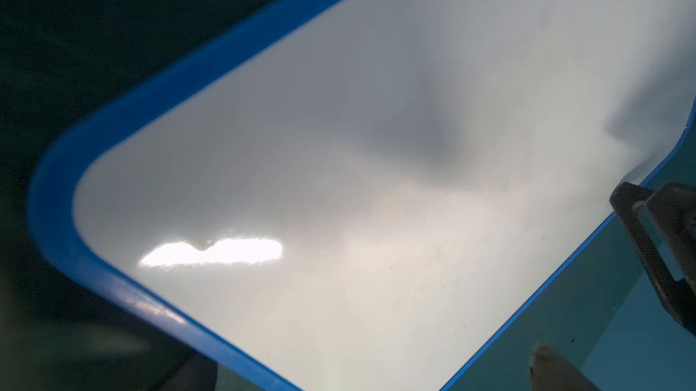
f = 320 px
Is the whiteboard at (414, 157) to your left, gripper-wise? No.
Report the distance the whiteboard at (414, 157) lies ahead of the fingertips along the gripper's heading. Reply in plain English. The forward offset of the whiteboard at (414, 157) from the gripper's fingertips along the gripper's axis is 0.031 m.
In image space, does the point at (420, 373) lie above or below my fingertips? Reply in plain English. The point at (420, 373) appears below the fingertips in the image.
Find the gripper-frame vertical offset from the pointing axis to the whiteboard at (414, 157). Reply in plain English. For the arm to point straight at the whiteboard at (414, 157), its up/down shift in the gripper frame is 0.042 m up.
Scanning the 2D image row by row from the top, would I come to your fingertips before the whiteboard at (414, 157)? No.
